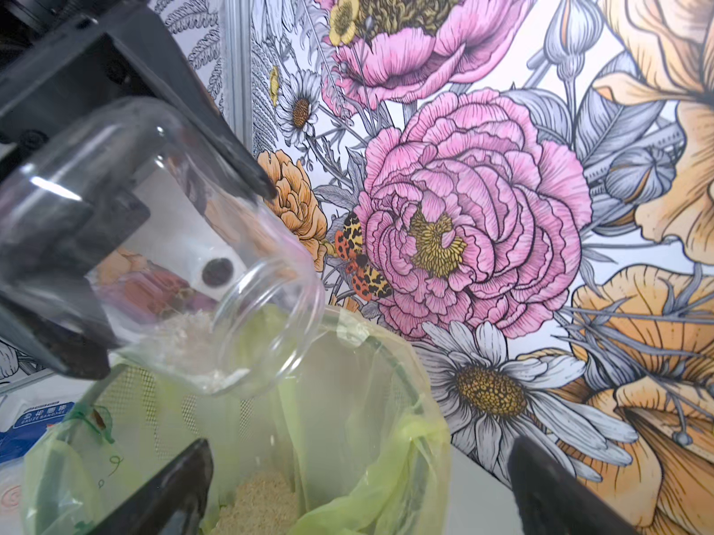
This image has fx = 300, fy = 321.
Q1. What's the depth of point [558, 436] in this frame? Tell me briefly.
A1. Measured from the camera, point [558, 436] is 39.7 cm away.

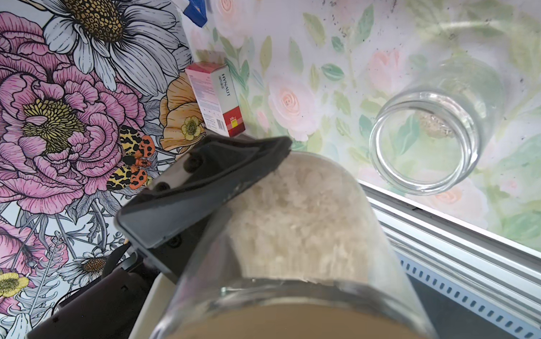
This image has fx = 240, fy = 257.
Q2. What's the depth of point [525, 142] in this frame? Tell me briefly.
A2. Measured from the camera, point [525, 142] is 20.6 cm away.

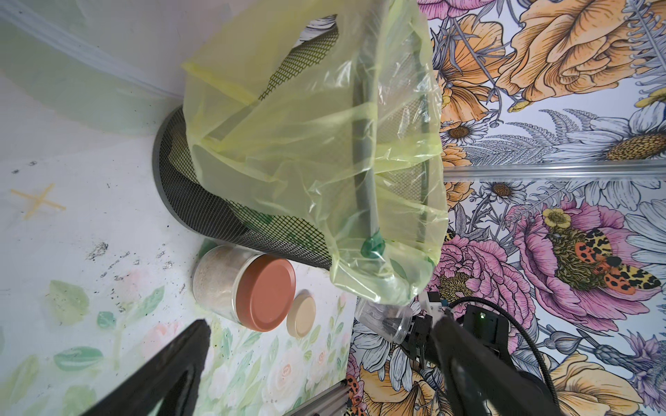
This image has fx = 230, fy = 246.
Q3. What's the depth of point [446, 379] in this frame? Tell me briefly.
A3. Measured from the camera, point [446, 379] is 8.9 cm away.

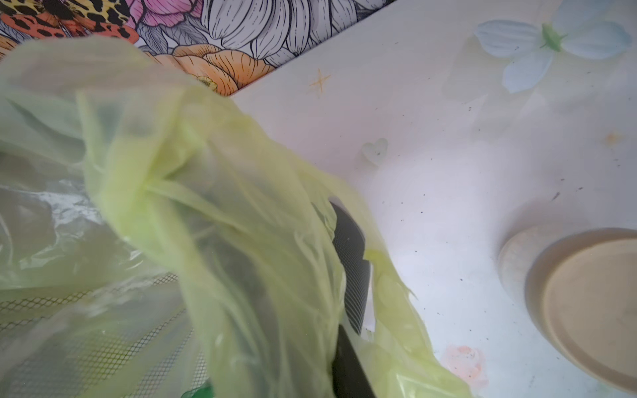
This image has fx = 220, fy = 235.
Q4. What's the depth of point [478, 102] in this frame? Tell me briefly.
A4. Measured from the camera, point [478, 102] is 24.4 cm away.

